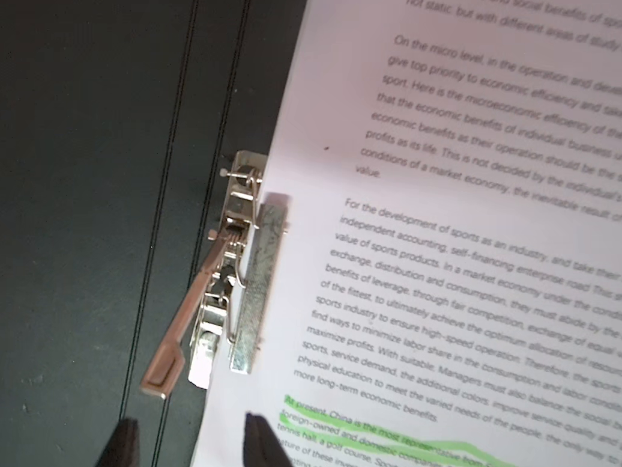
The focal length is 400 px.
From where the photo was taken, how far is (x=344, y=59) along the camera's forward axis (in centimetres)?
16.4

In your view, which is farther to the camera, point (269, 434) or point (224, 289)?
point (224, 289)

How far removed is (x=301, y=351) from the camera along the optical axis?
0.186 meters

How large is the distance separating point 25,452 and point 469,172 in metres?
0.240

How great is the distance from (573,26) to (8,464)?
1.001 ft

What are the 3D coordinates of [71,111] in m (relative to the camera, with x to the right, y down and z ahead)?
(-0.102, -0.050, 0.152)

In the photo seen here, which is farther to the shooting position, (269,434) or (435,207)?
(435,207)

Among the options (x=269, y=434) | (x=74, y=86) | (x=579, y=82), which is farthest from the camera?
(x=579, y=82)

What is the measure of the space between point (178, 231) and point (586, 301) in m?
0.160

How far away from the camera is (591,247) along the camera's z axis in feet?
0.626

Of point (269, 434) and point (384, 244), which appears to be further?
point (384, 244)

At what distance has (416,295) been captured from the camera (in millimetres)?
187

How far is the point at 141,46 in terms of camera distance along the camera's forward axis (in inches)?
5.96

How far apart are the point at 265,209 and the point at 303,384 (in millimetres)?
76

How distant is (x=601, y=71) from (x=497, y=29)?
3.7cm

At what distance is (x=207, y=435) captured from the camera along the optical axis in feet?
0.621

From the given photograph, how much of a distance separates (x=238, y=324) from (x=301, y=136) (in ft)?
0.264

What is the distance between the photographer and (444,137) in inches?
6.91

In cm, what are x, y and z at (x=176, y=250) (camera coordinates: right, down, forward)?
(-5.9, 0.8, 17.0)

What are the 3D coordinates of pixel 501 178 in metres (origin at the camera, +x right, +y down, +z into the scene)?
(0.068, -0.020, 0.181)

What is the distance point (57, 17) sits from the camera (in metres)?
0.144

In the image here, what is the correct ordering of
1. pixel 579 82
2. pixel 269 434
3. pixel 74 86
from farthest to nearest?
pixel 579 82 > pixel 74 86 > pixel 269 434

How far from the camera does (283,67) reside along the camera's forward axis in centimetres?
16.2
